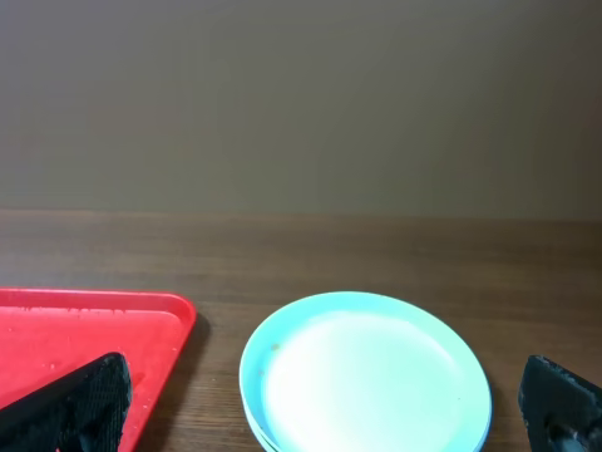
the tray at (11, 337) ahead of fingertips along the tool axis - 22 cm
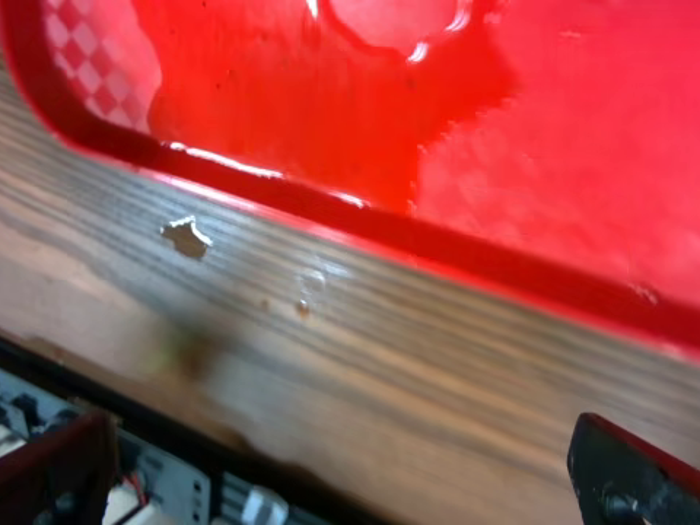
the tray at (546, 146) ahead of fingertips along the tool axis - 11 cm
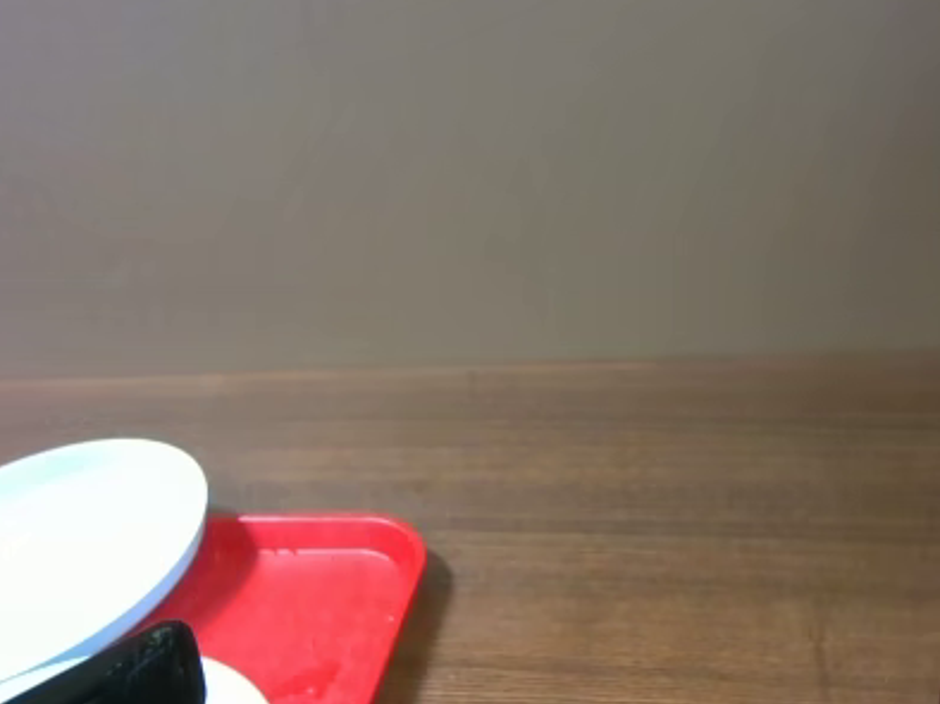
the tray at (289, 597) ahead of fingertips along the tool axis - 24 cm
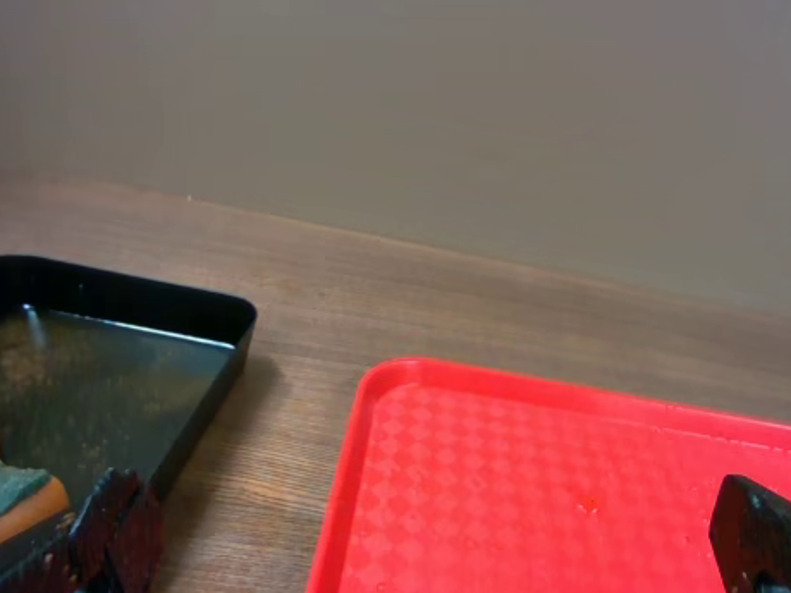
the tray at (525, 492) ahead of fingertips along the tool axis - 18 cm
